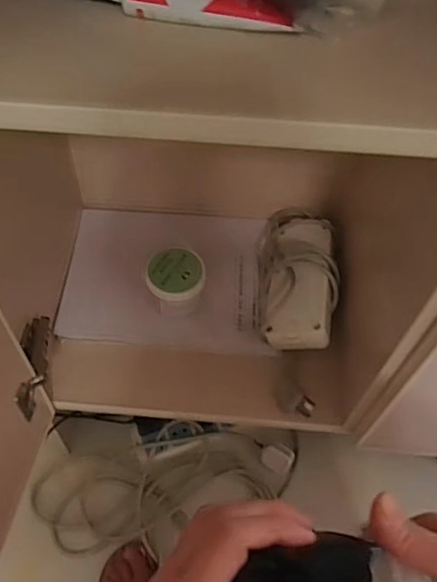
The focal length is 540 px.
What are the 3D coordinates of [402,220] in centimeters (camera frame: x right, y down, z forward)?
(26.4, -10.2, 77.6)

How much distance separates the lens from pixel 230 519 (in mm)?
259

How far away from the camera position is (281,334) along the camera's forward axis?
662mm

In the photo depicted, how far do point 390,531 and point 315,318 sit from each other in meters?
0.39

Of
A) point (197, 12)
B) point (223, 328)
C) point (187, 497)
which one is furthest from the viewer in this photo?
point (187, 497)

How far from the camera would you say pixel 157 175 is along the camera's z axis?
2.516 feet

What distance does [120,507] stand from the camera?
80.1cm

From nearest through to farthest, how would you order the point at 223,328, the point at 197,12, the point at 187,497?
1. the point at 197,12
2. the point at 223,328
3. the point at 187,497

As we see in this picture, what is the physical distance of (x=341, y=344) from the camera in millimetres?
709

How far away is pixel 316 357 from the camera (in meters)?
0.70

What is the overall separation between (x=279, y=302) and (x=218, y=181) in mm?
212

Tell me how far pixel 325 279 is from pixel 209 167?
9.28 inches

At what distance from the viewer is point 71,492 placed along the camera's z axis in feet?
2.64

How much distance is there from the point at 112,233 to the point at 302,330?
30.4 centimetres

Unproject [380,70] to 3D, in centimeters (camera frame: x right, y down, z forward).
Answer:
(10.8, -14.7, 35.4)

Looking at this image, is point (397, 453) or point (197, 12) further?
point (397, 453)

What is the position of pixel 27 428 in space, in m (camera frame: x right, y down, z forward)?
(-0.209, 0.149, 0.587)

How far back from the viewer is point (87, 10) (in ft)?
1.15

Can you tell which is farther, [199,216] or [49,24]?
[199,216]

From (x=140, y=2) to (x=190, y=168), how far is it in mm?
435

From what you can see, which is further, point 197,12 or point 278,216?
point 278,216

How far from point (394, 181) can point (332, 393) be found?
1.010ft

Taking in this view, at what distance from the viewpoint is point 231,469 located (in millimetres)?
842
